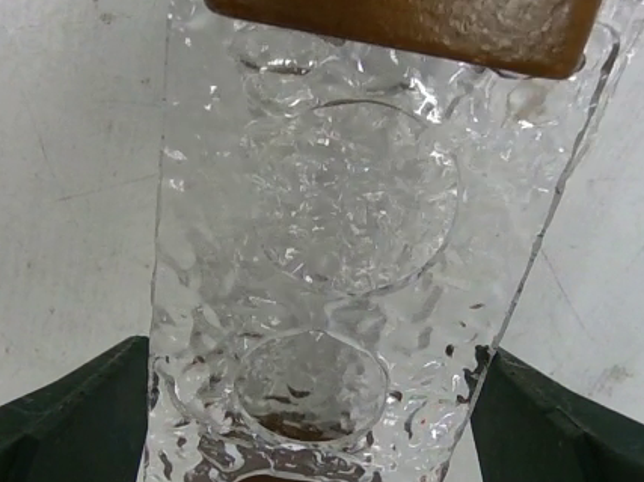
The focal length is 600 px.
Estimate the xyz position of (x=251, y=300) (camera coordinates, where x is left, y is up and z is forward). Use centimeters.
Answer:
(1.4, -1.2, 12.0)

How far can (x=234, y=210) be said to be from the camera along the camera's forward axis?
0.365ft

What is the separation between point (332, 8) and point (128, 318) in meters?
0.15

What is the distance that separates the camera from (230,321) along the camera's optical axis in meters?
0.12

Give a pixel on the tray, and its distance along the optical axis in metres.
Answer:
(340,195), 0.109 metres

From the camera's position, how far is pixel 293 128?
4.09 inches

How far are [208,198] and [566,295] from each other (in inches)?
6.45

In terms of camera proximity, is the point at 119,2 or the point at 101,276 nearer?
the point at 119,2

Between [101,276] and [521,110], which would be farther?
[101,276]

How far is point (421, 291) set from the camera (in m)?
0.12

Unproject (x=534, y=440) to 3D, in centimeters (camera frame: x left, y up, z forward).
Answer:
(-3.7, -3.5, 10.1)

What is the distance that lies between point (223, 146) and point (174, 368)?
0.173ft

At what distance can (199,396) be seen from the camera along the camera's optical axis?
5.21 inches

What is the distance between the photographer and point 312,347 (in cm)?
12.4

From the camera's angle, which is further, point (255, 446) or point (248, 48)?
point (255, 446)

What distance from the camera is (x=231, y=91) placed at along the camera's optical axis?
101mm

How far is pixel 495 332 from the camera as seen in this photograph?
4.88 inches

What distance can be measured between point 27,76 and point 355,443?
136mm
